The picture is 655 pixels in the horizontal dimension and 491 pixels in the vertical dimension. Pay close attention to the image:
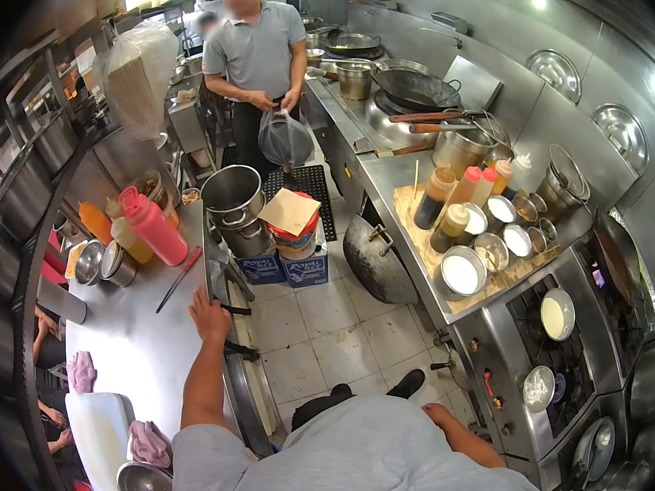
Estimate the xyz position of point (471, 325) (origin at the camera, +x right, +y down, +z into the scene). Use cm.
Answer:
(52.1, 29.2, 77.5)

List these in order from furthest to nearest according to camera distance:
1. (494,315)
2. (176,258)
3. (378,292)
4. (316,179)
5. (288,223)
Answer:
(316,179) → (378,292) → (288,223) → (494,315) → (176,258)

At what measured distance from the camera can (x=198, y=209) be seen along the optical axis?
74.6cm

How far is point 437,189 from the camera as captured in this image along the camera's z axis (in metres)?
0.61

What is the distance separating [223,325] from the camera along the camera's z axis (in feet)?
1.77

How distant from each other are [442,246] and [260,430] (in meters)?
0.83

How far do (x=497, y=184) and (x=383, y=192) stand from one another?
1.364 ft

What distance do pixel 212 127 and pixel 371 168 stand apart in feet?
6.14

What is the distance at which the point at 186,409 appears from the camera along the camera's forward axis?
0.944 feet

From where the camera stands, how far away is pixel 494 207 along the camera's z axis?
69.0cm

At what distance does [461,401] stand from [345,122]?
1.56 metres

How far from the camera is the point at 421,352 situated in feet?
4.10

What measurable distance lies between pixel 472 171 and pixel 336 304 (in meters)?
1.03

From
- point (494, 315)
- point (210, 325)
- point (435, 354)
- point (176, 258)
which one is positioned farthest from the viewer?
point (435, 354)

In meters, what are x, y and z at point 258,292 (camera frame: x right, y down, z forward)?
(-0.423, 0.287, 1.493)

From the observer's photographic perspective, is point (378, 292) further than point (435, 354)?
No

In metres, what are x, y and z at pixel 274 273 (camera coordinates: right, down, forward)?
(-0.298, 0.157, 1.397)

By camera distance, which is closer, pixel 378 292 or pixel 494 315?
pixel 494 315

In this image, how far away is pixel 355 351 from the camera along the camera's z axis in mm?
1285

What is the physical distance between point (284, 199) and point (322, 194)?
85.3 centimetres

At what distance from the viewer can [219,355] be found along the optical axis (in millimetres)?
460

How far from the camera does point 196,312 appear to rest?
1.806 feet

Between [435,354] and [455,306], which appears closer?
[455,306]
